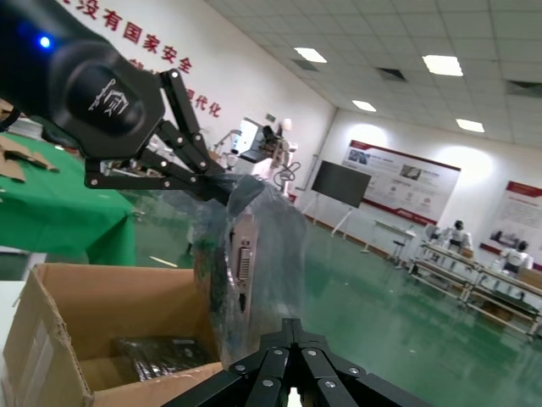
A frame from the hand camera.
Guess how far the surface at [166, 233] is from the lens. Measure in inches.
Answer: Roughly 139.6 in.
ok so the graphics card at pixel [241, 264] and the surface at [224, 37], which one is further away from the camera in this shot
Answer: Farther: the surface at [224, 37]
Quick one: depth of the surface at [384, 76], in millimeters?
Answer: Around 5645 mm.
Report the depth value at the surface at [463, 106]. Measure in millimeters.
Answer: Maybe 5527 mm.
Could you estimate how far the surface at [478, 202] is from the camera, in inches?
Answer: About 243.8 in from the camera.
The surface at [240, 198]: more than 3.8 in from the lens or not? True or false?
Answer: true
